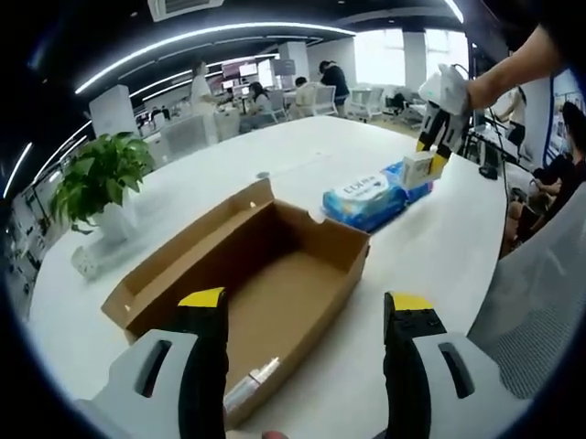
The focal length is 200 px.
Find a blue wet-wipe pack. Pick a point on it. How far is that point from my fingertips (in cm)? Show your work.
Where the fingertips would meet: at (297, 287), depth ≈ 12.4 cm
Blue wet-wipe pack: at (367, 203), depth ≈ 30.8 cm
Ahead = object depth - fingertip depth = 30.8 - 12.4 = 18.4 cm
Right of the fingertips ≈ 11.2 cm
Down from the fingertips ≈ -6.5 cm
Distance = sqrt(ahead^2 + right^2 + down^2) = sqrt(18.4^2 + 11.2^2 + (-6.5)^2) = 22.5 cm
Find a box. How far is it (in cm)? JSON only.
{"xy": [287, 269], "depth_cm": 29.3}
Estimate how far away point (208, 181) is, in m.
0.58
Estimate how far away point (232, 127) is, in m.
2.77
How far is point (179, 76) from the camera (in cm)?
412.9
